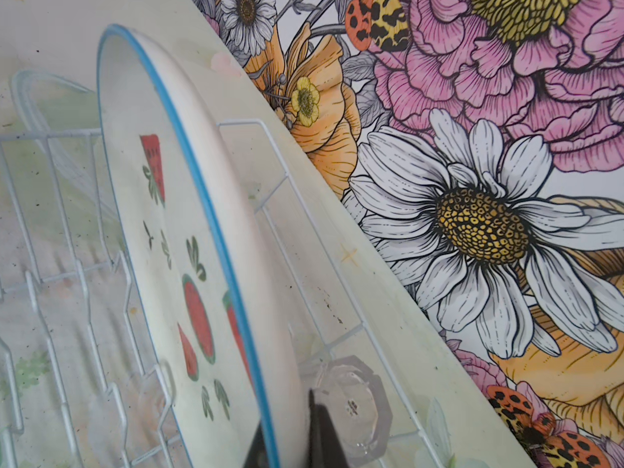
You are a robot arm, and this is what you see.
Tell me the distance between the spot at <104, 92> and the spot at <459, 456>.
Options: 47.1 centimeters | 86.8 centimeters | 25.6 centimeters | 160.0 centimeters
Answer: 47.1 centimeters
Tell me the distance between the spot at <187, 318> and the spot at <255, 245>.
Options: 30.8 centimeters | 11.4 centimeters | 18.7 centimeters
Answer: 11.4 centimeters
Tell me the distance between the spot at <327, 266> and the spot at <50, 122>.
Options: 34.2 centimeters | 75.1 centimeters | 111.3 centimeters | 50.7 centimeters
Answer: 34.2 centimeters
